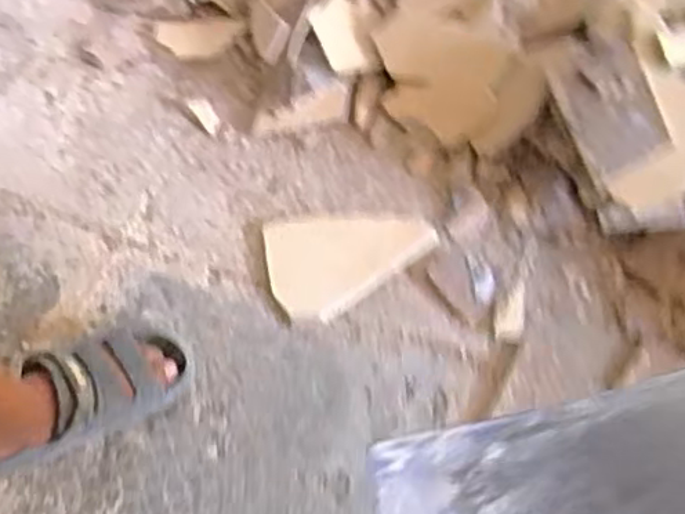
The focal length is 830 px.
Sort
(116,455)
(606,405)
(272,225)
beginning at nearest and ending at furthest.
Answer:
(606,405), (116,455), (272,225)

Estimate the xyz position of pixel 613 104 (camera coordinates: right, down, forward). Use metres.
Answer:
(0.336, -0.189, 1.033)

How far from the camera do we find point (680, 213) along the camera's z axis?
39.56 inches

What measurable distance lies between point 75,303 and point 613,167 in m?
0.70

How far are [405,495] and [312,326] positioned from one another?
456 millimetres

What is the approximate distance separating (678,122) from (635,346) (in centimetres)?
27.7

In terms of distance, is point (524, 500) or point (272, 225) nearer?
point (524, 500)

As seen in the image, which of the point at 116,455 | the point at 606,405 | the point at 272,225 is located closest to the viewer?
the point at 606,405

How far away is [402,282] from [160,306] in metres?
0.31

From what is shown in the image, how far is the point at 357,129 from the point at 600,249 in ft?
1.22

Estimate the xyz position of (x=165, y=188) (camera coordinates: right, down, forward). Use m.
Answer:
(-0.249, -0.096, 1.167)

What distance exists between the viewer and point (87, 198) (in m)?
1.16

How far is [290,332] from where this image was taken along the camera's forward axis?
1.05 meters

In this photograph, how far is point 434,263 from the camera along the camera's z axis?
107.7cm

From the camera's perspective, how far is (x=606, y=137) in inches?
40.50

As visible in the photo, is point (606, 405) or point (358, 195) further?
point (358, 195)

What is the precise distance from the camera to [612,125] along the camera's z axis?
102.9cm

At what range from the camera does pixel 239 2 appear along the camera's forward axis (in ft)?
4.25

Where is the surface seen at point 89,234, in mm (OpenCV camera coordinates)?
(-346, -31, 1134)

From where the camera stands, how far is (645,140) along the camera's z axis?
1008mm

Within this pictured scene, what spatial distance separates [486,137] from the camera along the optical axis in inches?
44.30

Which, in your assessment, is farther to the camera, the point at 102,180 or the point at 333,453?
the point at 102,180

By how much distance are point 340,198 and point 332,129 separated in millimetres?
106
